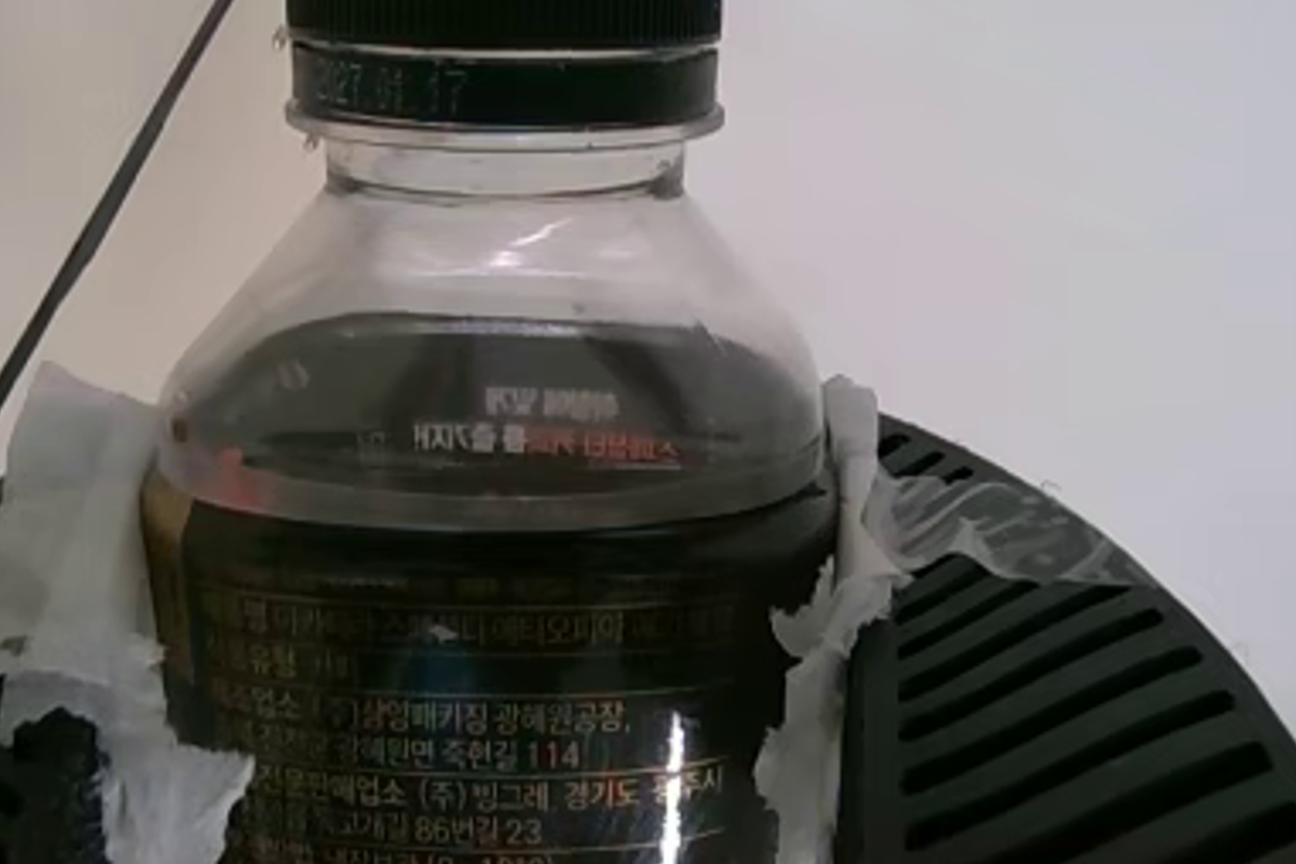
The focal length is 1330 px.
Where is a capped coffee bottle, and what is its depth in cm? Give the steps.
Position in the image: (467, 719)
Edges: (147, 566), (821, 566)
Size in pixels = 821 - 147 = 674 px
Physical size ≈ 5.1 cm
Depth = focal length * physical size / size in pixels = 1330 * 5.1 / 674 = 10.1 cm
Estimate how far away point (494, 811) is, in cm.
9.6
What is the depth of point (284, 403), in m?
0.10
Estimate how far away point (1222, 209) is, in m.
0.56
